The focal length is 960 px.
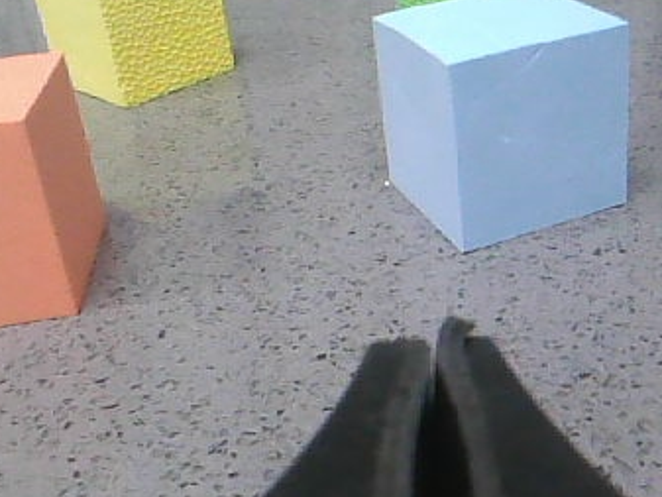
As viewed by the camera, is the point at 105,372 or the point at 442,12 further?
the point at 442,12

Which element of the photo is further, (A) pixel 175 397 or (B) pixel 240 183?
(B) pixel 240 183

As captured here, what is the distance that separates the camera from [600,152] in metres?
0.291

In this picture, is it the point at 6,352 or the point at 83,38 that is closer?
the point at 6,352

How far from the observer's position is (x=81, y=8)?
1.403ft

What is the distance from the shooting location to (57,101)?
296mm

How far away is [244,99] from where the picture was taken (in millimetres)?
433

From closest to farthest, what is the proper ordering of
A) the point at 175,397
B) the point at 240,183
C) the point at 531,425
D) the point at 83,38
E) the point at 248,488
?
the point at 531,425
the point at 248,488
the point at 175,397
the point at 240,183
the point at 83,38

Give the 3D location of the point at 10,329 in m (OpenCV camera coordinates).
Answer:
(-0.091, 0.022, 0.290)

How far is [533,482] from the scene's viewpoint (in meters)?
0.083

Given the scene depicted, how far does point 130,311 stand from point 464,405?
20.2 centimetres

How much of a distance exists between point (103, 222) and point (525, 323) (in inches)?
6.04

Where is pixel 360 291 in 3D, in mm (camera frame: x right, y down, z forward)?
(9, 12, 281)

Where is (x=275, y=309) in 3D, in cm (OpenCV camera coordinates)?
(-1.5, 1.7, 27.9)

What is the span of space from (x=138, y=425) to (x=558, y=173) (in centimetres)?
14.1

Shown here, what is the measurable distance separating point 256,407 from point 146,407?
2.8 centimetres

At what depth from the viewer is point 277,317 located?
275 mm

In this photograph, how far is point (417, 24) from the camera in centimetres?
29.7

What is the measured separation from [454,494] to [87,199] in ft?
0.797

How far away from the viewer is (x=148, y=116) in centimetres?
42.8

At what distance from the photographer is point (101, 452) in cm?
23.7

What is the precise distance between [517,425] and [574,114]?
203mm

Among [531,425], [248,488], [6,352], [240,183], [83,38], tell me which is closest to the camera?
[531,425]
